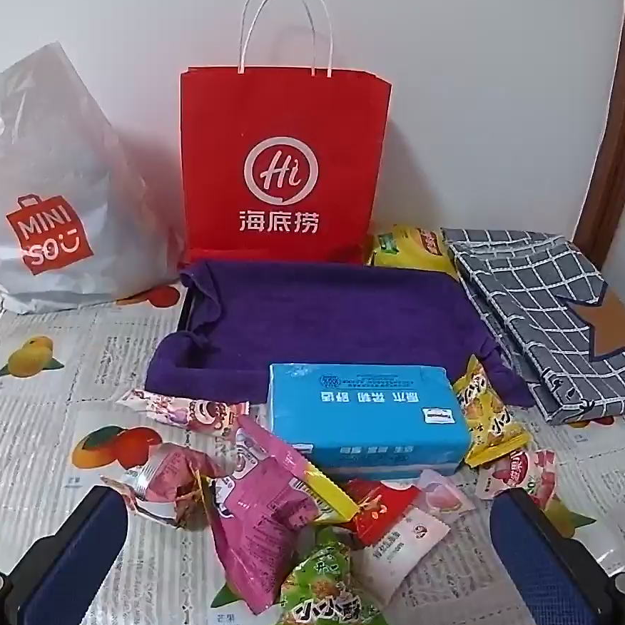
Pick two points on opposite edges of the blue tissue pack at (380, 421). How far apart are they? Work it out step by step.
Physical span ≈ 15.2 cm
Endpoints: (270, 420), (465, 423)
Span in the image = √((465 − 270)² + (423 − 420)²) = 195 px
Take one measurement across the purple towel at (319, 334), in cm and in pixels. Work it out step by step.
Physical span ≈ 33.4 cm
Endpoints: (180, 330), (493, 339)
Span in the image = √((493 − 180)² + (339 − 330)²) = 313 px
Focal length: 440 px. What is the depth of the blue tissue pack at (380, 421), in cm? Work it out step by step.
Distance from the camera = focal length × physical span / span in the image = 440 × 15.2 / 195 = 34.3 cm
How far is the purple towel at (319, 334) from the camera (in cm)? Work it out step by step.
Distance from the camera = focal length × physical span / span in the image = 440 × 33.4 / 313 = 47.0 cm
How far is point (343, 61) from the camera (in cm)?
48.3
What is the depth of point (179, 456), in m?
0.291
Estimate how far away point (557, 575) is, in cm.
7.1
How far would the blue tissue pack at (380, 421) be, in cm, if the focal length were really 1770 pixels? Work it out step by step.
Distance from the camera = focal length × physical span / span in the image = 1770 × 15.2 / 195 = 138.0 cm
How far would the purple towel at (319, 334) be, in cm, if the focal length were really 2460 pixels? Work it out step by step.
Distance from the camera = focal length × physical span / span in the image = 2460 × 33.4 / 313 = 262.5 cm
